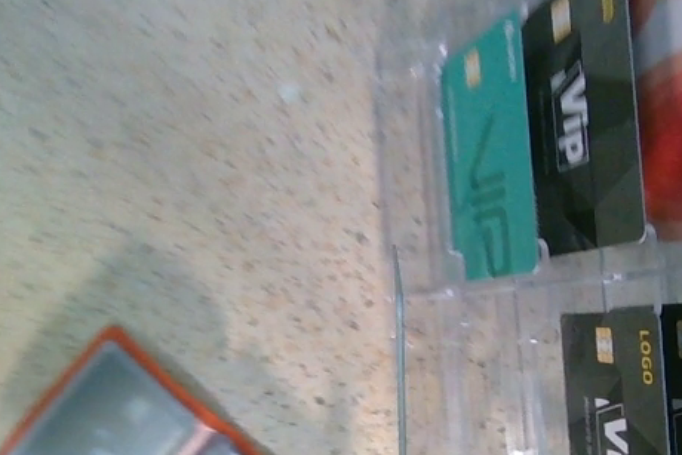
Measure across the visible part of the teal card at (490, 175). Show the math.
True size: about 8.5 cm
Edges: (480, 35), (498, 276)
Size in pixels = sqrt((498 - 480)^2 + (276 - 35)^2) = 242 px
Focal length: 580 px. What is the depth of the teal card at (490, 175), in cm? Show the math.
Depth = focal length * true size / size in pixels = 580 * 8.5 / 242 = 20.4 cm
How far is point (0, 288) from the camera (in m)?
0.264
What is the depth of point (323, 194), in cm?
25.8
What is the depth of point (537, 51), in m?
0.190
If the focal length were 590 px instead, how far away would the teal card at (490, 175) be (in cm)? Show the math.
Depth = focal length * true size / size in pixels = 590 * 8.5 / 242 = 20.7 cm
